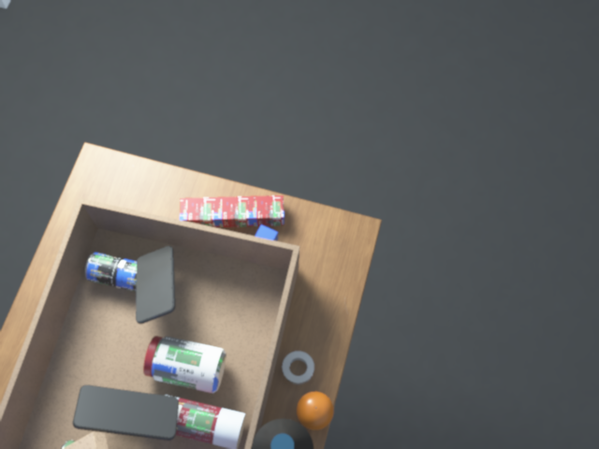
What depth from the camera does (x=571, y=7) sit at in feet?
8.365

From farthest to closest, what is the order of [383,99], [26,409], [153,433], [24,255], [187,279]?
[383,99], [24,255], [187,279], [26,409], [153,433]

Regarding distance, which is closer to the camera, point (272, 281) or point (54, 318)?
point (54, 318)

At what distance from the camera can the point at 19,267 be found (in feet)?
7.072

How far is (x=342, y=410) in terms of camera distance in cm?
201.3

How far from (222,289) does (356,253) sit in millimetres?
261

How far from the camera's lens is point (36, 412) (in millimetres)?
1253

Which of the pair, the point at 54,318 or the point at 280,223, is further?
the point at 280,223

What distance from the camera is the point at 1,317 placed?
2097 millimetres

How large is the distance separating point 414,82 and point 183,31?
2.636ft

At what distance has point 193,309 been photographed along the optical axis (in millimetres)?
1327

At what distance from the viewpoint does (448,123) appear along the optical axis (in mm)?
2366

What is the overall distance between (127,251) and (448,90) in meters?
1.418

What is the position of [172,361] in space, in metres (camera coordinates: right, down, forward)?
(-0.212, 0.229, 1.213)

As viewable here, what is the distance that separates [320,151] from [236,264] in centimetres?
102.3

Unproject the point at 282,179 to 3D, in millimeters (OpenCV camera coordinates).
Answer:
(-54, -143, 2279)

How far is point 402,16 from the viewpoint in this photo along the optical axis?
2524 mm
